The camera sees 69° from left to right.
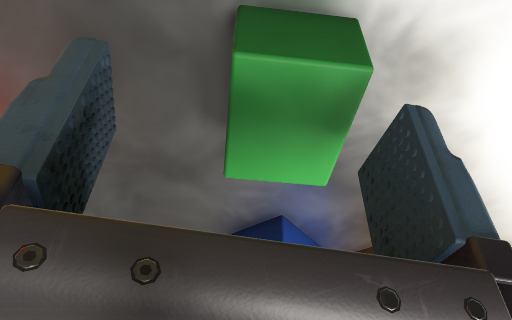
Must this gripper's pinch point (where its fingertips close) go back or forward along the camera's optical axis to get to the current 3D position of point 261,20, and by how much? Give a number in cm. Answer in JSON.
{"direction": "forward", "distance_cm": 2.5}

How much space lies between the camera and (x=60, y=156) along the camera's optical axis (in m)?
0.086

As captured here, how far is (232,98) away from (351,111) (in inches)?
1.98

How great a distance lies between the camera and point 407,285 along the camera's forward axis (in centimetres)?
7.0

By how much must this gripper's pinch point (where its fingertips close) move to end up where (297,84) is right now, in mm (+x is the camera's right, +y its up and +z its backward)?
(17, 15, -17)

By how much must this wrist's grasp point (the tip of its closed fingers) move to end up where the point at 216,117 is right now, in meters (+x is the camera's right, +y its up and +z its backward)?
(-0.022, 0.009, -0.084)

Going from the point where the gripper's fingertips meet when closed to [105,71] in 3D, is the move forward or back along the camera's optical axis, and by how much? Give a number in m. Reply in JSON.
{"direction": "back", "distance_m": 0.022}

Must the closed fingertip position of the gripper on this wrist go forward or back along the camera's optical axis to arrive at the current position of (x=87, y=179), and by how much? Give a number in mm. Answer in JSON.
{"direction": "back", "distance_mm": 22}

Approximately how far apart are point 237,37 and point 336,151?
0.070 metres

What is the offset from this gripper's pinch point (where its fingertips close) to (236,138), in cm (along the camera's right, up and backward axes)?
(-0.8, -0.5, -4.0)

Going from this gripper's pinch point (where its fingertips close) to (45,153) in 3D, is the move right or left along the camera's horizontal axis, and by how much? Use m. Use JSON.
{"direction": "left", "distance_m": 0.044}

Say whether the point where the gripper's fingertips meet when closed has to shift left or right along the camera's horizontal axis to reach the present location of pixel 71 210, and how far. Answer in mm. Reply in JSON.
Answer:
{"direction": "left", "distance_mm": 49}

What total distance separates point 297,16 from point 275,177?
0.078m

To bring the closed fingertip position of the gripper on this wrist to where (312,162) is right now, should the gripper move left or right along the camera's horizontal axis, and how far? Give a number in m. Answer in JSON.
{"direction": "right", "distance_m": 0.029}

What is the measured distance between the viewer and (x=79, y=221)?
6.4 cm

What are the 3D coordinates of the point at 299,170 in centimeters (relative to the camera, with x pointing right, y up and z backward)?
(2.2, -0.5, -18.6)

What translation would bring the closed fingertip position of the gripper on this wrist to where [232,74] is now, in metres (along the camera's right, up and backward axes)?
(-0.008, 0.018, -0.014)

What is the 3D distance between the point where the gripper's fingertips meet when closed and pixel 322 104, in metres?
0.038

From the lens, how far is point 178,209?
28.7 centimetres

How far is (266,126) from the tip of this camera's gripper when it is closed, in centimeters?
3.4
